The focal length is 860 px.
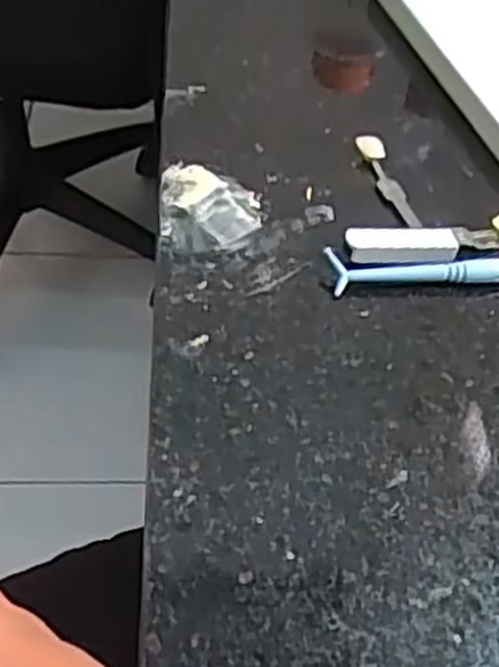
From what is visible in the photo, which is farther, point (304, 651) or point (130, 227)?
point (130, 227)

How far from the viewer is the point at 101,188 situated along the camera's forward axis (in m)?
1.387

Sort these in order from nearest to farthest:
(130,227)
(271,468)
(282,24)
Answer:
1. (271,468)
2. (282,24)
3. (130,227)

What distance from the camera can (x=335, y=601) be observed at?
0.592ft

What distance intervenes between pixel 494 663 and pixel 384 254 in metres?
0.116

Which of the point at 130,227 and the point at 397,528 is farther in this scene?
the point at 130,227

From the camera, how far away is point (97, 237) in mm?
1277

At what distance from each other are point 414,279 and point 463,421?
4.9 cm

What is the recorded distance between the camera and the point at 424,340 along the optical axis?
231 millimetres

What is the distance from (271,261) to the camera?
9.73 inches

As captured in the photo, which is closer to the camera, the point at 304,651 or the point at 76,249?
the point at 304,651

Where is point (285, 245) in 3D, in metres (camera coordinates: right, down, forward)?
(0.011, -0.025, 0.252)

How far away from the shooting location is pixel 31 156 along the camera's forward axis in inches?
48.99

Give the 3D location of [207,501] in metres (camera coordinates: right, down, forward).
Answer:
(-0.009, 0.038, 0.195)

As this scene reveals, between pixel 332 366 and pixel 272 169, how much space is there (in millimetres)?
80

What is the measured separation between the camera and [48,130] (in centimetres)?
125.9

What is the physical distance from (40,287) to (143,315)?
165 millimetres

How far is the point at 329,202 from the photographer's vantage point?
265mm

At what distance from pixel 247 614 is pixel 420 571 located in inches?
1.55

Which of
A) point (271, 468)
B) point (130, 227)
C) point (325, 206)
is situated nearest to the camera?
point (271, 468)

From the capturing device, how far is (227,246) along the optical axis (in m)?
0.249

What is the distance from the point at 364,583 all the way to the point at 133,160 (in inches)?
50.99

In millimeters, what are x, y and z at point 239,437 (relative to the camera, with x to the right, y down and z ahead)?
(-2, 25, 207)
